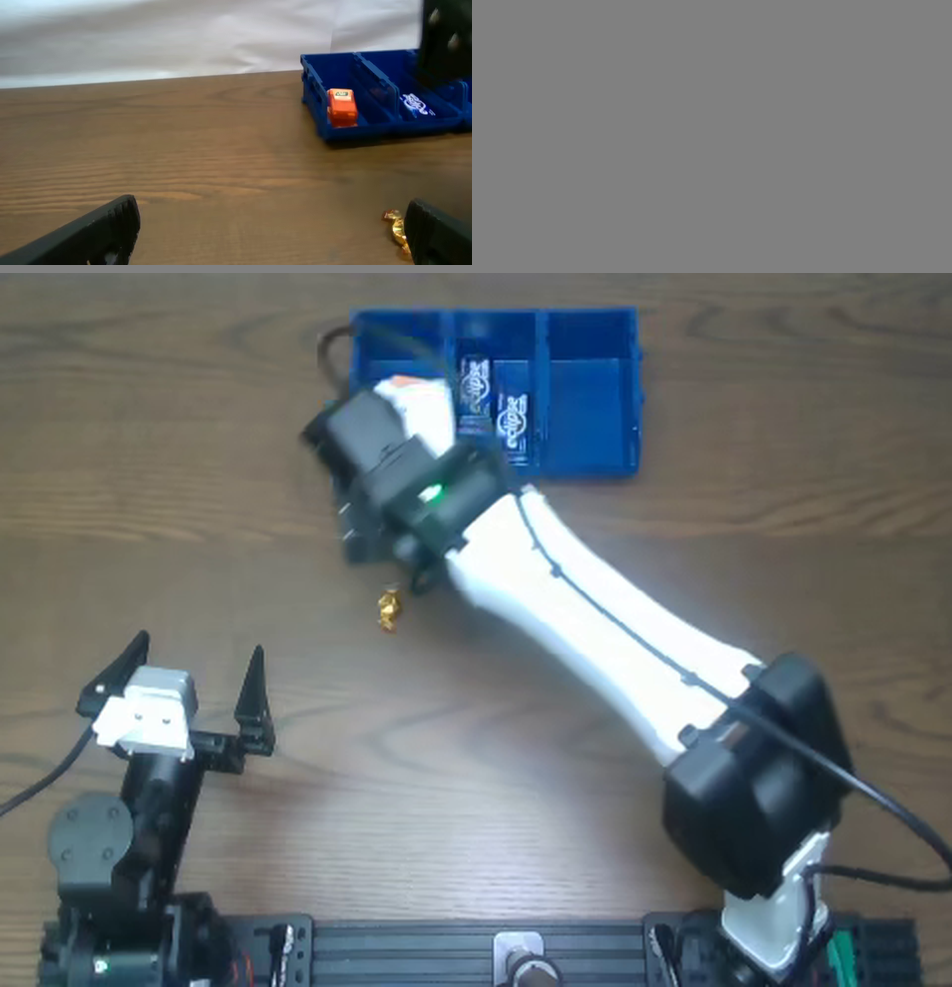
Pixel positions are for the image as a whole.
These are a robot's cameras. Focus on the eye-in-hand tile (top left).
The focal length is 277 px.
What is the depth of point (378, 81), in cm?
40.4
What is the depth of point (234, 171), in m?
0.360
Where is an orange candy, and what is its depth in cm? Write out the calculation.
Pixel: (340, 106)
Endpoints: (327, 108), (355, 107)
Size in the image = √((355 − 327)² + (108 − 107)²) = 28 px
Physical size ≈ 4.1 cm
Distance from the camera = focal length × physical size ÷ size in the image = 277 × 4.1 ÷ 28 = 40.6 cm
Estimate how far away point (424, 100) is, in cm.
45.5
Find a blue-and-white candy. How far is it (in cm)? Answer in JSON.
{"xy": [417, 104], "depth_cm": 44.1}
